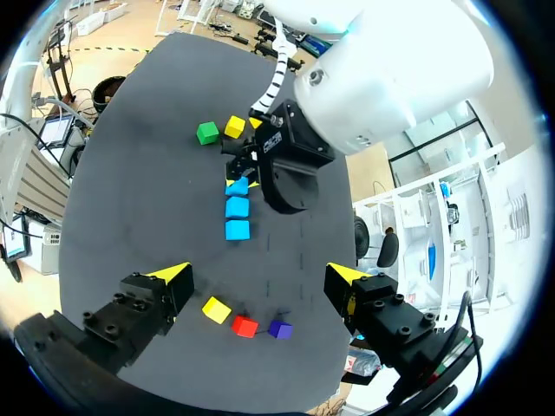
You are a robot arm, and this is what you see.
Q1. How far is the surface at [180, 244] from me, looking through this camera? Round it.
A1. 26 cm

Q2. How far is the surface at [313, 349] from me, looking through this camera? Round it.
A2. 32 cm

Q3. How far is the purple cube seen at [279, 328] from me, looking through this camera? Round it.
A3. 27 cm

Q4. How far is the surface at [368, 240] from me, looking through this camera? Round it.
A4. 118 cm

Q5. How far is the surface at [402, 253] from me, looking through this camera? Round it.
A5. 110 cm

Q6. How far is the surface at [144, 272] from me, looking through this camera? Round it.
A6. 22 cm

